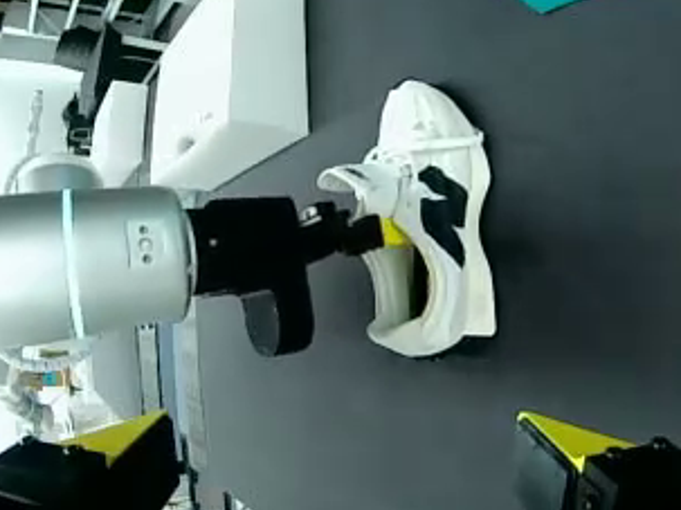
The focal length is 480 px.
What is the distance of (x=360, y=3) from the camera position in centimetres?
62.4

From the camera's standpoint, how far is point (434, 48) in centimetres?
51.4

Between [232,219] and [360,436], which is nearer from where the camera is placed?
[232,219]

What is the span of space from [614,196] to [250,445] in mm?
763

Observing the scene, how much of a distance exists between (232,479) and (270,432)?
0.246m

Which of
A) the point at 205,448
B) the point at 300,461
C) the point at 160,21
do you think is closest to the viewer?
the point at 300,461

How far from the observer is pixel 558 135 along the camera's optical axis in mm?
394

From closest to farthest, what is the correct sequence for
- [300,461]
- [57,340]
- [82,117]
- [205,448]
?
[57,340]
[300,461]
[205,448]
[82,117]

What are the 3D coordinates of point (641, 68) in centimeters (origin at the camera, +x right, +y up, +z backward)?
(26.0, 16.1, -32.5)

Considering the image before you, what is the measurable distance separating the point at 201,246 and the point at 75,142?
11.770 ft

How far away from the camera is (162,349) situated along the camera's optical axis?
4.255 ft

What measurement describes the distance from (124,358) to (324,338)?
132.7cm

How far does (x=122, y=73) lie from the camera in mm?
3675

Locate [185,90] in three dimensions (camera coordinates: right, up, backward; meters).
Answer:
(-0.303, 0.319, -0.847)

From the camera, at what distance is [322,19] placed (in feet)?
2.278

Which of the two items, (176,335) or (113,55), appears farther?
(113,55)

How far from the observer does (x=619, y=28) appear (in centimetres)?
33.6

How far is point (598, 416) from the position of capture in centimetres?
35.3

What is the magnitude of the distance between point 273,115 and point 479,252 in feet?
1.242

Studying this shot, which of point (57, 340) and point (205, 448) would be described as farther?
point (205, 448)

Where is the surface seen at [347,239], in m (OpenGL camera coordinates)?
(0.005, 0.013, -0.379)

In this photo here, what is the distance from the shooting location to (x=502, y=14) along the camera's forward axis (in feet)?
1.439

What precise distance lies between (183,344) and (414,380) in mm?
786
